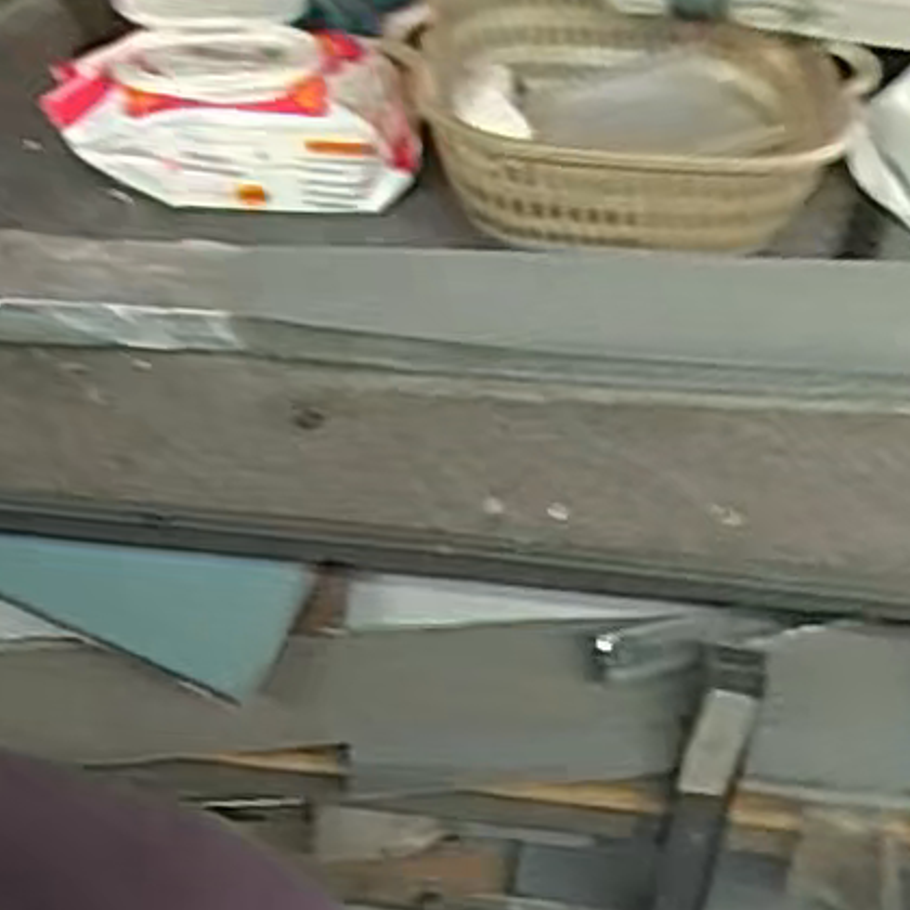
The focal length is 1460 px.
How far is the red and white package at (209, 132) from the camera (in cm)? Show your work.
Edges: (46, 120), (417, 120)
True span ≈ 17.3 cm
Span in the image = 417 - 46 = 371 px
Depth = focal length × true span / span in the image = 1460 × 17.3 / 371 = 68.1 cm
